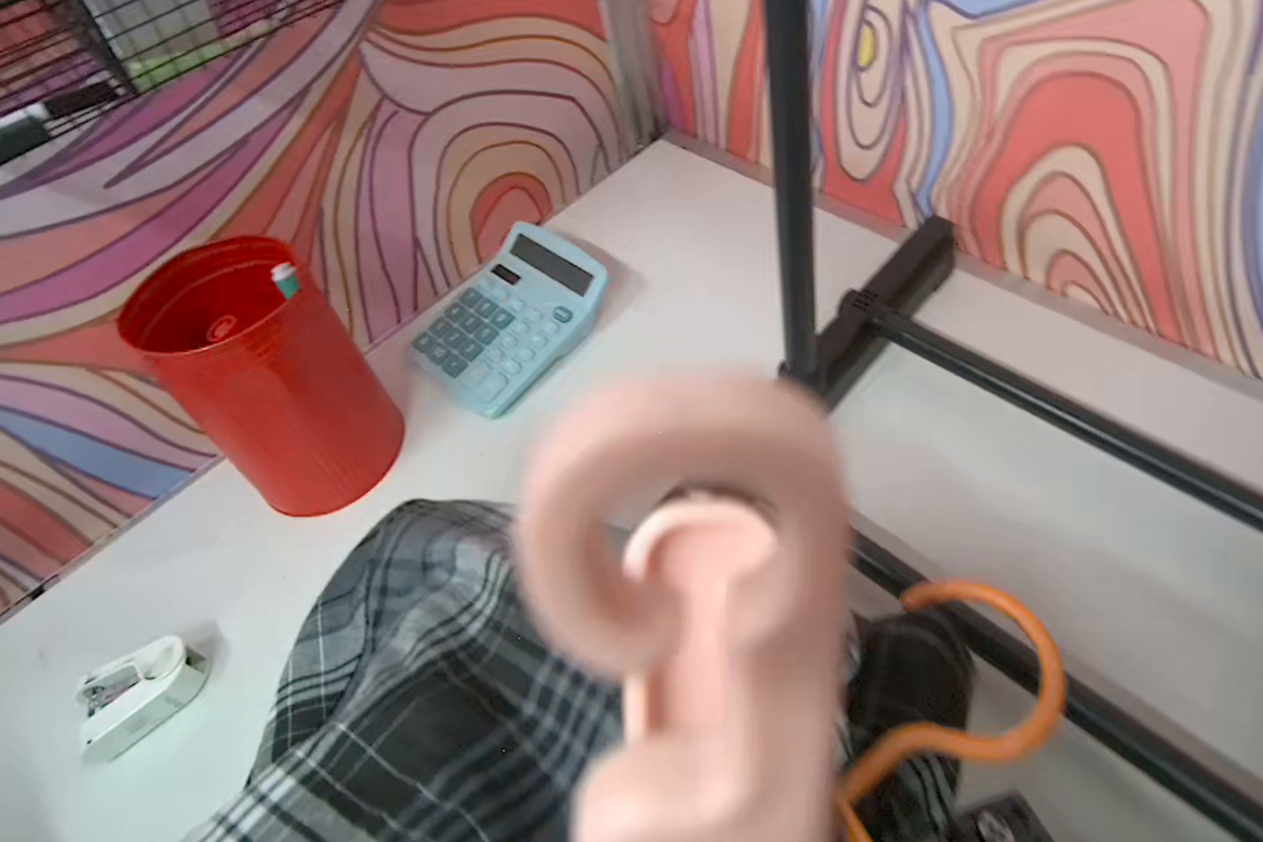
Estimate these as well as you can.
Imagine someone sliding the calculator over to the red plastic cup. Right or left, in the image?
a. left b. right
a. left

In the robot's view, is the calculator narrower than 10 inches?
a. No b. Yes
b. Yes

